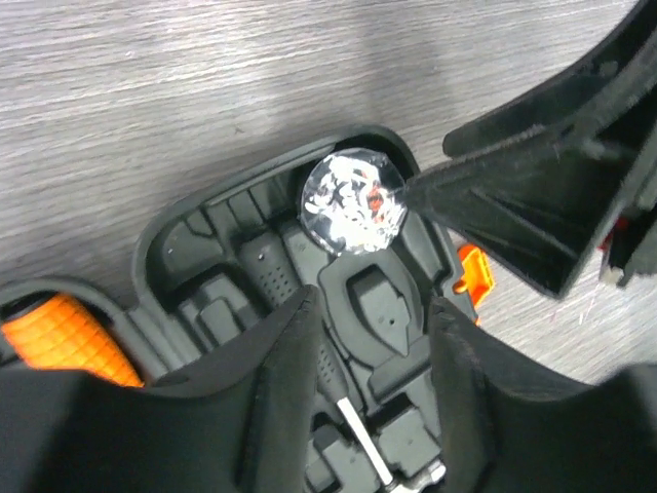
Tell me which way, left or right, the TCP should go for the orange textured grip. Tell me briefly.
Pretty sure it's left.
